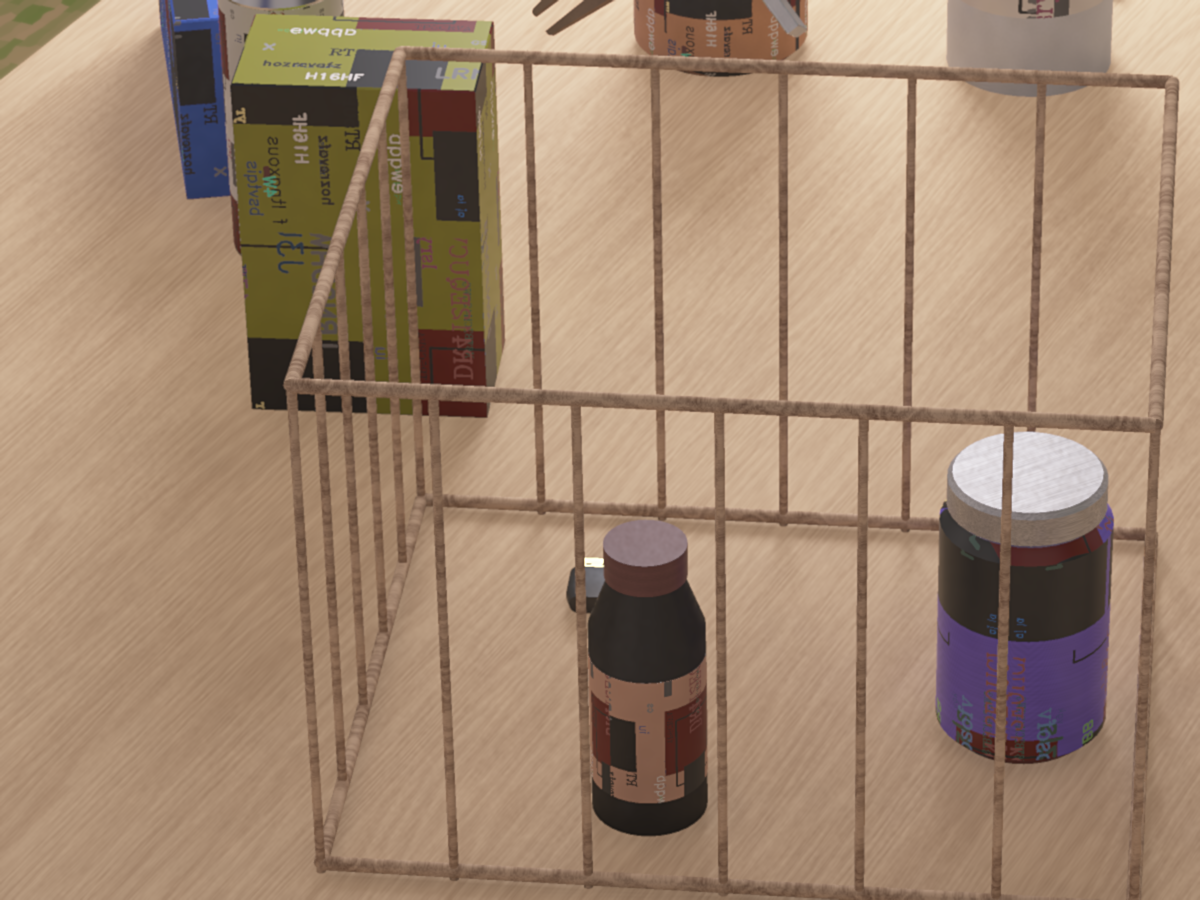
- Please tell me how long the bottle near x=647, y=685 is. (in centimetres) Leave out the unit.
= 12
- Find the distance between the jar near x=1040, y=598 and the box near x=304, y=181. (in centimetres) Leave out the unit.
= 38
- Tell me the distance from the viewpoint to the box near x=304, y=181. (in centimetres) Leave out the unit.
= 200
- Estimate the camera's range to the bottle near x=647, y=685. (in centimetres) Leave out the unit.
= 177
